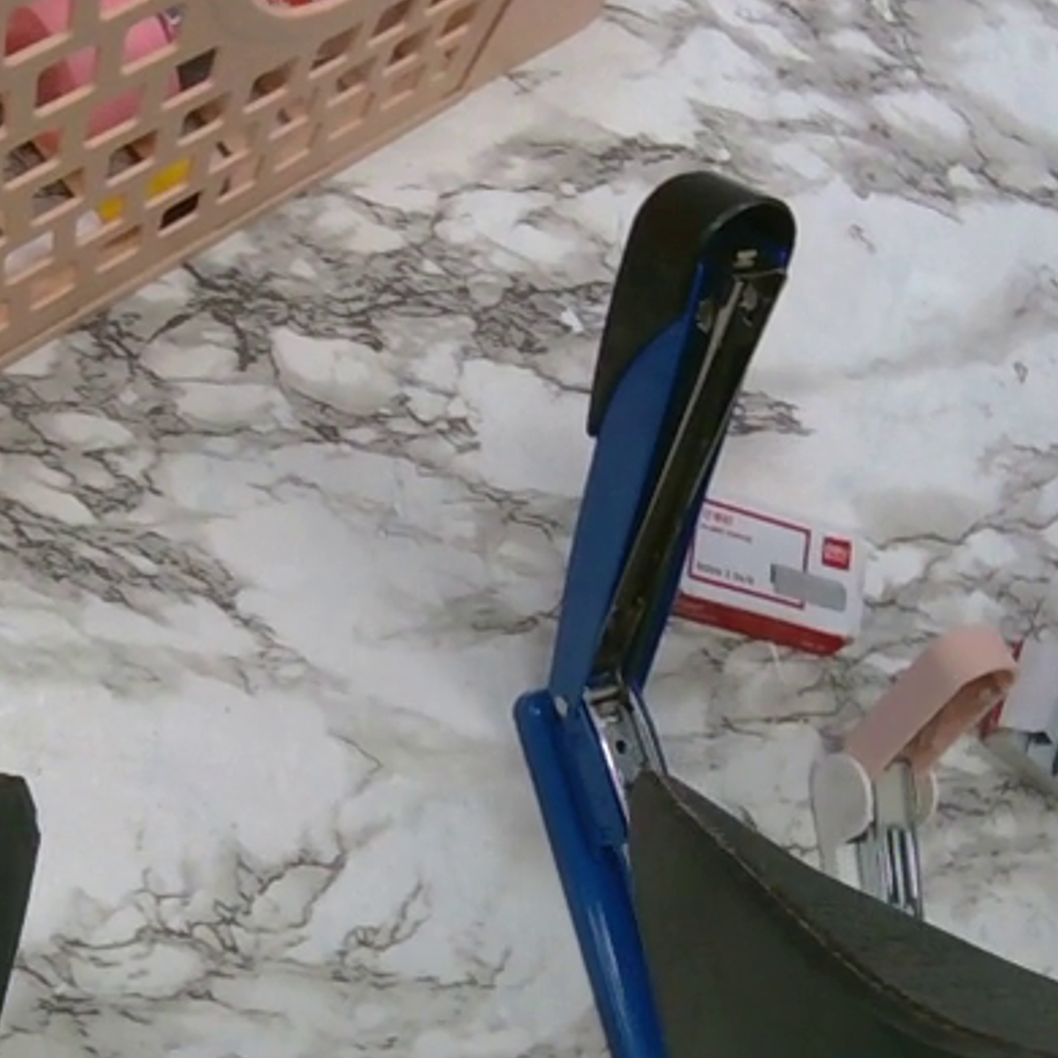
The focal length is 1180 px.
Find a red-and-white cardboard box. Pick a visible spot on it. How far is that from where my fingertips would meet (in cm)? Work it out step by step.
Where the fingertips would meet: pixel (327, 800), depth ≈ 14.9 cm
Red-and-white cardboard box: pixel (769, 584), depth ≈ 36.4 cm
Ahead = object depth − fingertip depth = 36.4 − 14.9 = 21.5 cm
Right of the fingertips ≈ 12.6 cm
Down from the fingertips ≈ -4.0 cm
Straight-line distance = √(ahead² + right² + down²) = √(21.5² + 12.6² + (-4.0)²) = 25.2 cm
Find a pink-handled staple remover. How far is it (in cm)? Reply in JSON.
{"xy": [874, 774], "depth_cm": 35.1}
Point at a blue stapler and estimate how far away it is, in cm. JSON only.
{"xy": [706, 256], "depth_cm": 23.1}
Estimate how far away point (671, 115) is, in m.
0.41
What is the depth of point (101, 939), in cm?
30.2
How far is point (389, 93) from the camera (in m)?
0.34
